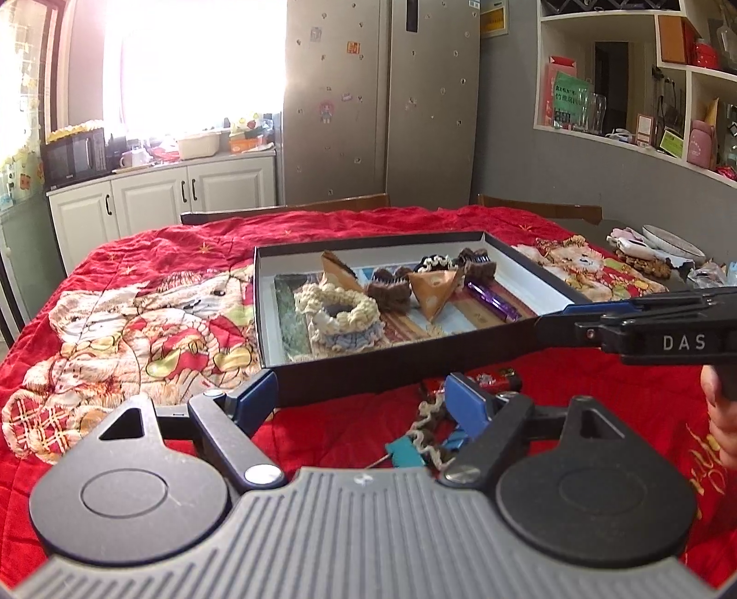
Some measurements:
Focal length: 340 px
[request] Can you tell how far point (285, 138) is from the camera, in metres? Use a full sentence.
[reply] Looking through the camera, point (285, 138) is about 1.26 m away.
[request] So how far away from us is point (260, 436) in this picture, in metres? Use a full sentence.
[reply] Seen from the camera, point (260, 436) lies at a depth of 0.21 m.
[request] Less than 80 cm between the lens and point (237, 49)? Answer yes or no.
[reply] no
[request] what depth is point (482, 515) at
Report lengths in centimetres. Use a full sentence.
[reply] In camera coordinates, point (482, 515) has a depth of 5 cm.
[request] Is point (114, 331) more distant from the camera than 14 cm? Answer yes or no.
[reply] yes
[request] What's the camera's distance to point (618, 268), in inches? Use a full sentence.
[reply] The depth of point (618, 268) is 19 in.
